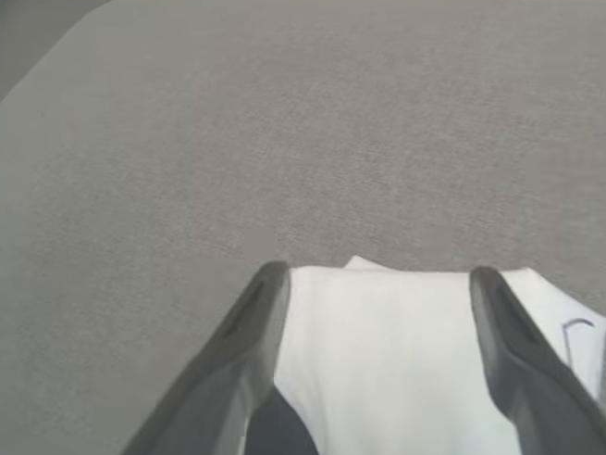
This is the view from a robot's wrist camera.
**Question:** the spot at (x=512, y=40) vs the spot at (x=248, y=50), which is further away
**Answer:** the spot at (x=248, y=50)

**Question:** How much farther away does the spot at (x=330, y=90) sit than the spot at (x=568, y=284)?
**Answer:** approx. 13.7 centimetres

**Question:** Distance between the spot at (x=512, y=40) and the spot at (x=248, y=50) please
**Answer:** approx. 22.7 centimetres

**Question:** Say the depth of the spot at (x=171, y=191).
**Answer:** approx. 35.7 centimetres

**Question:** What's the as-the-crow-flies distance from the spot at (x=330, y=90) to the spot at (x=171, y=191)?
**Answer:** approx. 14.3 centimetres

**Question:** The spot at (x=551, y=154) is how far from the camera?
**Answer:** approx. 25.5 centimetres

